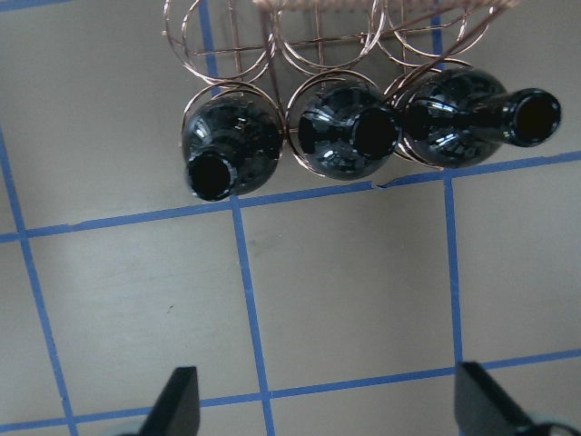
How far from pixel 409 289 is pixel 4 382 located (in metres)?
0.502

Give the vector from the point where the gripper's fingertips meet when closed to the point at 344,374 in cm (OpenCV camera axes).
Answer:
(4.8, 13.3, 34.8)

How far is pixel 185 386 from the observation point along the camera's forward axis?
12.9 cm

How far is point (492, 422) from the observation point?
11.7cm

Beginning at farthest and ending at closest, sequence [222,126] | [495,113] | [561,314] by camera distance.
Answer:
[561,314], [222,126], [495,113]

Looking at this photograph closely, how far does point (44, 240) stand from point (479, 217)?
49.3 centimetres

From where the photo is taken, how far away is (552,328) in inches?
19.60

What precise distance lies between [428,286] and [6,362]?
51.3 cm

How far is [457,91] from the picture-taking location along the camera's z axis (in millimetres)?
282

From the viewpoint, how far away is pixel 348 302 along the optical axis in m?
0.490

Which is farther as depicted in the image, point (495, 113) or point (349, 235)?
point (349, 235)

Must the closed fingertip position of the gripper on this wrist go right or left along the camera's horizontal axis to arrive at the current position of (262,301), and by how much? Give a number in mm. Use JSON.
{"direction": "left", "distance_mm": 49}

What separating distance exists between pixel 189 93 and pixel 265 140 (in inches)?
7.88

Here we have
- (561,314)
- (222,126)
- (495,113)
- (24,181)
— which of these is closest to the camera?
(495,113)

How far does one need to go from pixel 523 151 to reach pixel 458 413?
39.6 centimetres

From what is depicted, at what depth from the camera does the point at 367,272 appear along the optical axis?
19.04 inches

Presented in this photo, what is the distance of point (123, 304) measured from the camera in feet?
1.605

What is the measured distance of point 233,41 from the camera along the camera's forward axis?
1.422ft

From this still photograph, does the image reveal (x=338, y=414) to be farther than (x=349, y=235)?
Yes

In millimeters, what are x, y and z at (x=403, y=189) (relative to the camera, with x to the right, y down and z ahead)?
(119, -29, 465)

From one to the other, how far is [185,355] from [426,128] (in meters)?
0.379

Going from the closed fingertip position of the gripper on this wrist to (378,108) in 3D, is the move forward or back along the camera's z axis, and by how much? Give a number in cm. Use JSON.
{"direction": "forward", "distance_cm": 4.8}

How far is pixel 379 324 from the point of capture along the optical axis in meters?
0.496

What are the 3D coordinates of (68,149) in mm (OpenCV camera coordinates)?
(-247, -72, 454)

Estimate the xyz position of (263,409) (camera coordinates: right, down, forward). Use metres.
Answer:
(-0.040, 0.239, 0.516)

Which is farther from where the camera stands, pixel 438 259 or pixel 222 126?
pixel 438 259

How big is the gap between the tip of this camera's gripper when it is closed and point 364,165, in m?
0.166
